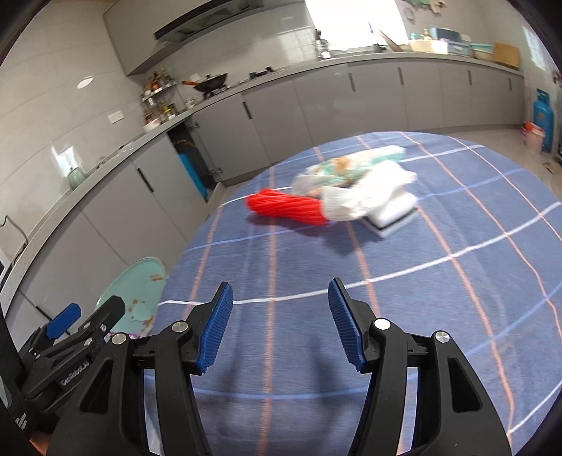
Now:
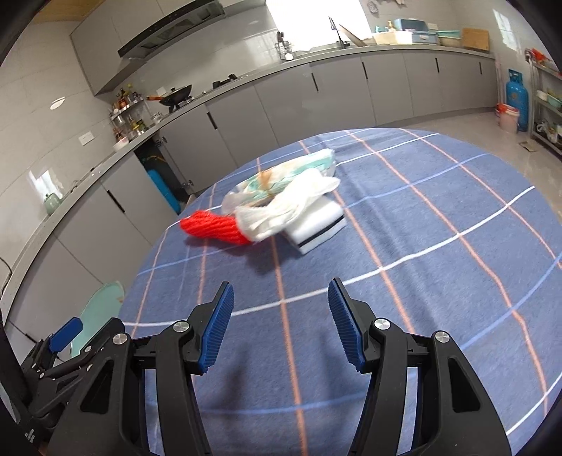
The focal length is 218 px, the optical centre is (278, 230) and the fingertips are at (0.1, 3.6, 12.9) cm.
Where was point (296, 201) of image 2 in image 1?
[381, 187]
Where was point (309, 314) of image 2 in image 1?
[395, 293]
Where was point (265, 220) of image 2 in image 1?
[357, 200]
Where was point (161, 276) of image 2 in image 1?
[220, 253]
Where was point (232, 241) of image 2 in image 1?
[309, 221]
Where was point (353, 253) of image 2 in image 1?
[427, 241]
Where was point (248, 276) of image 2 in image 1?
[327, 256]
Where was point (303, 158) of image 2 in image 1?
[375, 151]
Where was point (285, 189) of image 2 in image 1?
[366, 176]
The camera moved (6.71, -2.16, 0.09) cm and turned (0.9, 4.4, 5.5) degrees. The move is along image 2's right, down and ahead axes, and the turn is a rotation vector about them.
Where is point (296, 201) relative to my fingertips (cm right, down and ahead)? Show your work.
Match in image 1: (381, 187)
Lens distortion: too large to triangulate
Depth by eye ≈ 20.3 cm
Right of the camera = (x - centre x) * depth / focal length = (296 - 278) * 20.3 / 218 = 1.7 cm
Down from the camera = (y - centre y) * depth / focal length = (201 - 230) * 20.3 / 218 = -2.7 cm
From the fingertips = (right, down, depth) - fingertips = (1.7, -2.7, 20.3) - (0.1, 3.6, 12.9) = (1.6, -6.3, 7.4) cm
Would closing now pinch that exact spot? no
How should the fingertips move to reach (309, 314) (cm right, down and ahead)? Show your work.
Match in image 1: (395, 293)
Lens distortion: too large to triangulate
Depth by eye ≈ 16.6 cm
Right of the camera ≈ 2.5 cm
Down from the camera ≈ 6.8 cm
From the fingertips = (right, down, depth) - fingertips = (2.5, 6.8, 16.6) - (0.1, 3.6, 12.9) = (2.4, 3.2, 3.7) cm
Would closing now pinch that exact spot? no
